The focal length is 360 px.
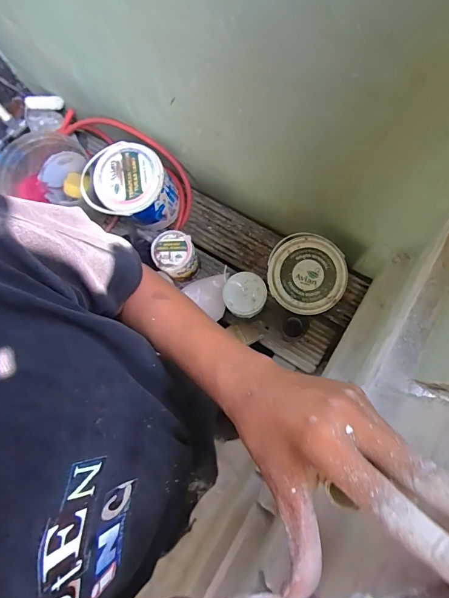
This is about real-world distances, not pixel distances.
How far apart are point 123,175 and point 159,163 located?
0.320 feet

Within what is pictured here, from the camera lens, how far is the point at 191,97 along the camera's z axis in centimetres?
76.0

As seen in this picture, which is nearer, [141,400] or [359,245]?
[141,400]

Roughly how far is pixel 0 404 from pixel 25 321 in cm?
4.5

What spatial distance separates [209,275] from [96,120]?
0.539 meters

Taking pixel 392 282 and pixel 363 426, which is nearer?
pixel 363 426

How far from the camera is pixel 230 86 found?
0.680 metres

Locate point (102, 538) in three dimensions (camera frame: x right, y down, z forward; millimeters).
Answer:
(-88, 174, 277)

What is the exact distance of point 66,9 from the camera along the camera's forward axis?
73.8 centimetres

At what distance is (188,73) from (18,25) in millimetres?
492

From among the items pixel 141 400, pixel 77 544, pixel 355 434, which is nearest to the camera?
pixel 355 434

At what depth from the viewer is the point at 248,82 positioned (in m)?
0.649

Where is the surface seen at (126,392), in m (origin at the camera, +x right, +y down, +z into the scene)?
(-0.077, 0.074, 0.297)

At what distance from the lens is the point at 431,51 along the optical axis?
15.01 inches

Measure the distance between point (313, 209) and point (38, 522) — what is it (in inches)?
32.04

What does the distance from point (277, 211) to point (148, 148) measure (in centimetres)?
38.5

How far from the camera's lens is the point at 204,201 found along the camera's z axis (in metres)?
1.126

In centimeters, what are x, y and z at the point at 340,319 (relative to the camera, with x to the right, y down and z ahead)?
(33.7, 5.8, 104.0)

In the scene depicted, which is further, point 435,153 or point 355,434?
point 435,153

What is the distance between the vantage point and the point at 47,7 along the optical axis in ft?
2.485

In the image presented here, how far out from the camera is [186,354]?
33.5 cm

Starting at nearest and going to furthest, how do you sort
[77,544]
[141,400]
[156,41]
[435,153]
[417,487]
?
[417,487] < [77,544] < [141,400] < [435,153] < [156,41]

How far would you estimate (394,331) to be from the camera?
1.631 ft
